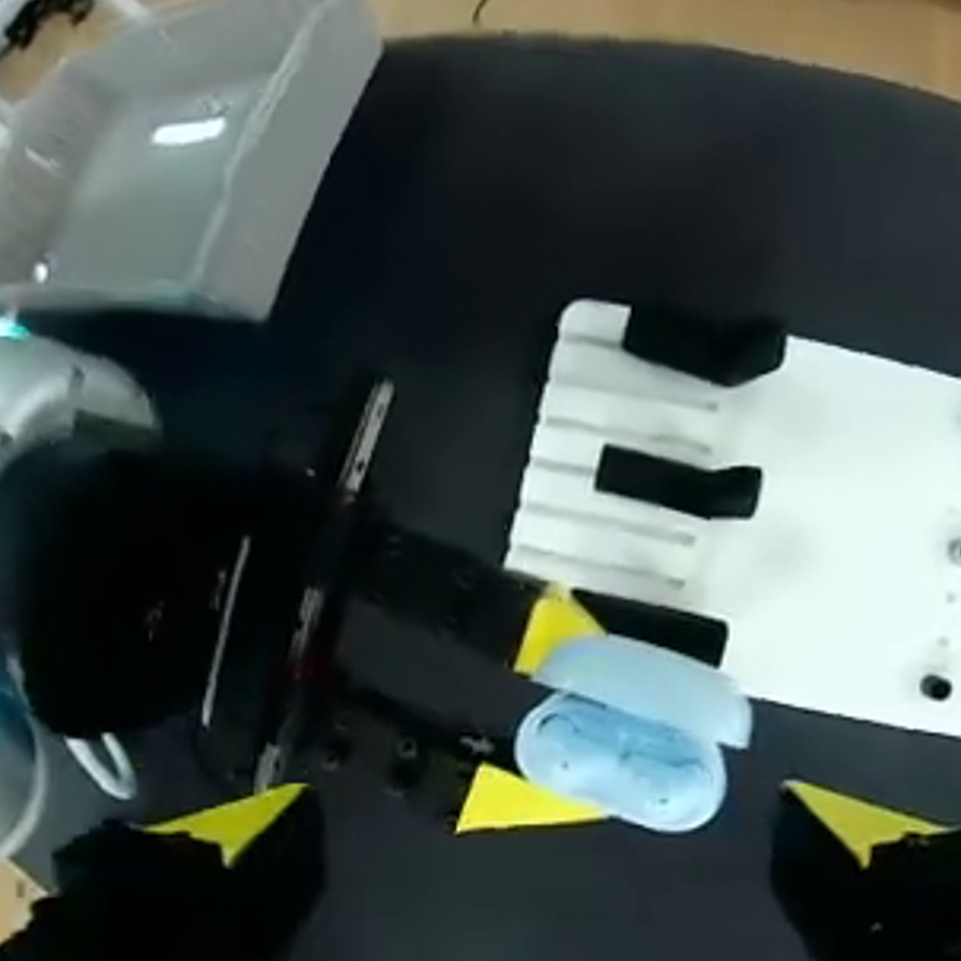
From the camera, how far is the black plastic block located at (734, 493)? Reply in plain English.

The distance from the camera to the black plastic block located at (734, 493) is 25.0 cm.

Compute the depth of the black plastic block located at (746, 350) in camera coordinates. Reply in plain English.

Measured from the camera, the black plastic block located at (746, 350) is 25.1 cm away.

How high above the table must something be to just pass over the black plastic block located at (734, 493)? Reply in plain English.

Measured up from the table, the highest point of the black plastic block located at (734, 493) is at 4.3 cm.

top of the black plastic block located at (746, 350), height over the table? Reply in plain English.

Measured up from the table, the highest point of the black plastic block located at (746, 350) is at 4.3 cm.

